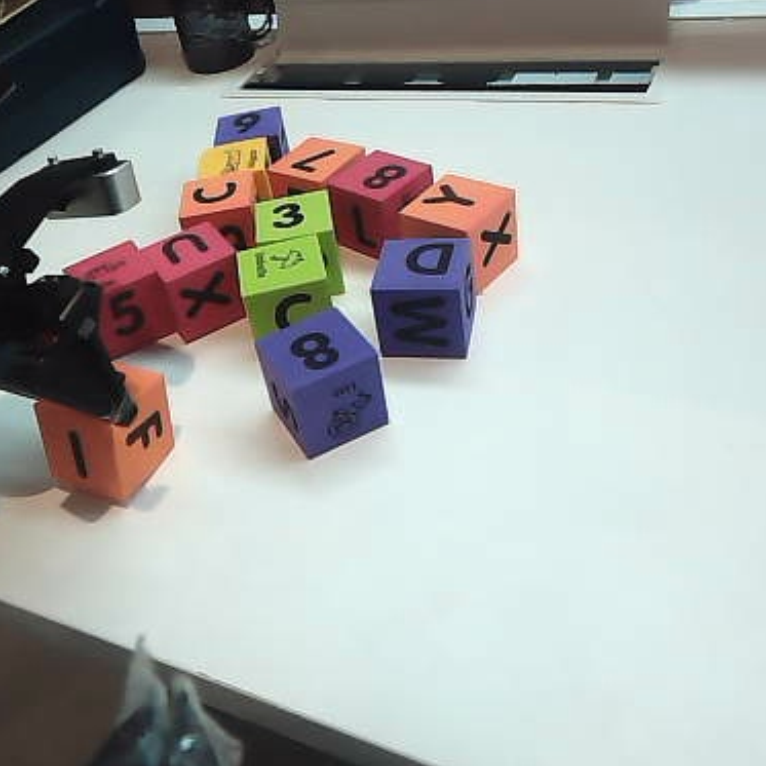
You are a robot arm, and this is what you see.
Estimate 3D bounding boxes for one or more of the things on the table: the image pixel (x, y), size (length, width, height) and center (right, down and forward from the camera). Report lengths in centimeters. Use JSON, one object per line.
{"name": "purple letter block", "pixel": [323, 376], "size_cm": [5.6, 4.9, 5.0], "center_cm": [-3.4, 0.4, 50.2]}

